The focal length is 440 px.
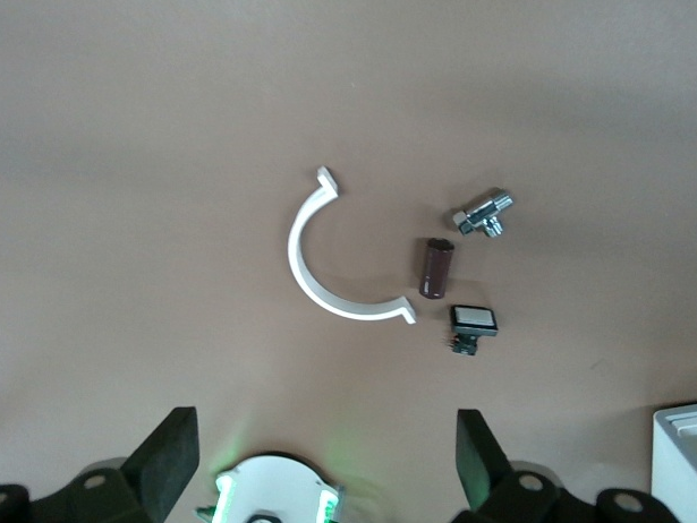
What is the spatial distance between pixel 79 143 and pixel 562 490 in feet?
1.671

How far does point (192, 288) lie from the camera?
526mm

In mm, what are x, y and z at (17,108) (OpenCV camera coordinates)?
(-329, -153, 440)

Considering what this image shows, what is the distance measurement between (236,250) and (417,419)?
0.336 meters

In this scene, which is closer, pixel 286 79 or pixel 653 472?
pixel 286 79

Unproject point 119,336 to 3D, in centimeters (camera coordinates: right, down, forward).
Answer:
(-29.7, 9.8, 57.0)

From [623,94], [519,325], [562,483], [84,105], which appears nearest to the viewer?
[623,94]

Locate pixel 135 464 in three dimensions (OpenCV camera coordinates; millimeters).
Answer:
(-57, 54, 116)

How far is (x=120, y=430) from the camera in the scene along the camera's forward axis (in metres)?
0.655

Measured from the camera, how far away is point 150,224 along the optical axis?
19.31 inches

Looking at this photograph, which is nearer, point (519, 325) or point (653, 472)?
point (519, 325)

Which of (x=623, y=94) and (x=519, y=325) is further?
(x=519, y=325)

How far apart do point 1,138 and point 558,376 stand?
2.256 ft

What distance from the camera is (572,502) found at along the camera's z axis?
104 mm

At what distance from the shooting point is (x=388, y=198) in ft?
1.497

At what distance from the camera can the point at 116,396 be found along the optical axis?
0.622 m

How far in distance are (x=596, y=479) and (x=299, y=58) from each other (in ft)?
2.282

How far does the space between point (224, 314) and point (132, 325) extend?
127 millimetres

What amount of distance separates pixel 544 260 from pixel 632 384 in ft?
0.747

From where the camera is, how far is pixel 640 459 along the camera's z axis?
0.611 metres

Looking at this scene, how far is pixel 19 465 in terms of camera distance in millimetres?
711

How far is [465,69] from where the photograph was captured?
394 millimetres

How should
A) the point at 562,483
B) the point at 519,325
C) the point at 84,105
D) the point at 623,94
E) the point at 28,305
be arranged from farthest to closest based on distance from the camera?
the point at 562,483, the point at 28,305, the point at 519,325, the point at 84,105, the point at 623,94
